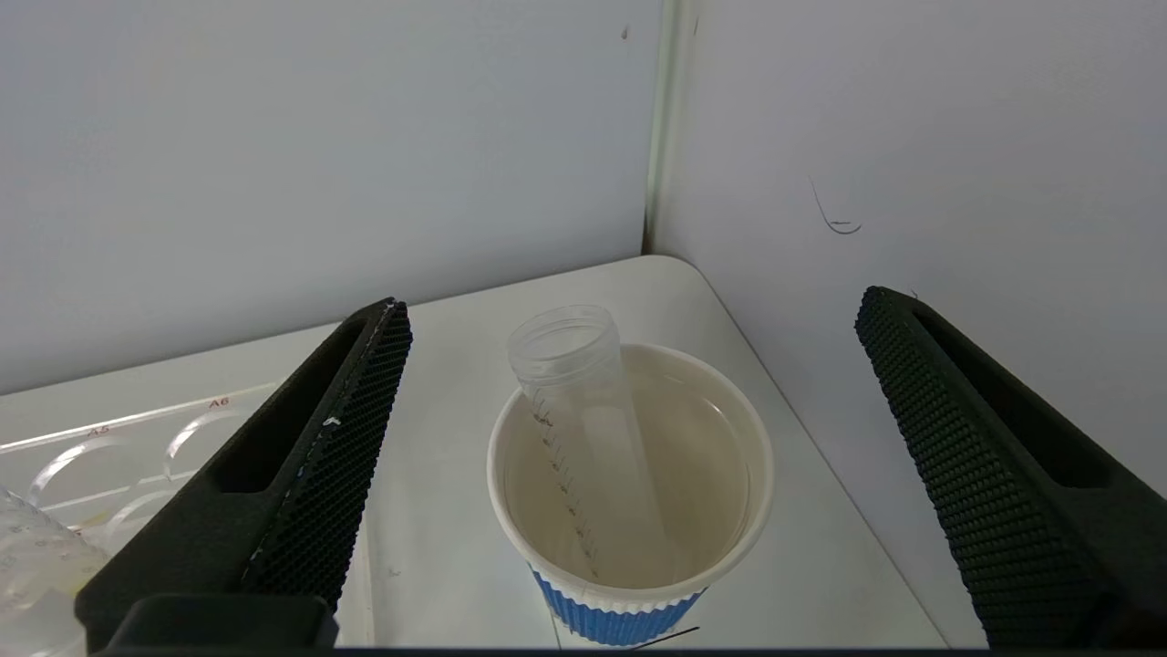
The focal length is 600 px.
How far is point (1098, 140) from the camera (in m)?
0.125
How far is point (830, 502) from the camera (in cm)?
25.2
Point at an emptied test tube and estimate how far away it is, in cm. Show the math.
Pixel: (583, 427)
Edge pixels: (549, 462), (641, 439)
Size in the image = sqrt((641 - 549)^2 + (462 - 439)^2) = 95 px
True size: about 2.7 cm
Depth = focal length * true size / size in the image = 600 * 2.7 / 95 = 17.1 cm
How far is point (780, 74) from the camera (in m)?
0.222
